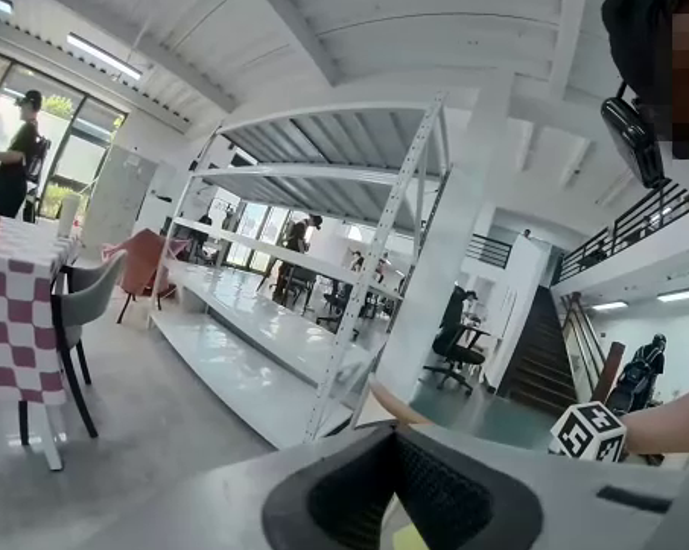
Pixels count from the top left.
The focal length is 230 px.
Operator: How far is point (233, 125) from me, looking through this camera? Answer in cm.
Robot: 173.6 centimetres.
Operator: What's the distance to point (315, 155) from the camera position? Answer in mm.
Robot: 1869 millimetres.
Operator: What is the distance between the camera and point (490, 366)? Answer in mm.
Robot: 2745 millimetres.
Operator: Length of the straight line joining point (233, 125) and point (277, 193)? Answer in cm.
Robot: 74.9 centimetres.
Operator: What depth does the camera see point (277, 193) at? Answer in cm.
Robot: 174.4 centimetres.
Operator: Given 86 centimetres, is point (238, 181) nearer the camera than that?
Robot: No.
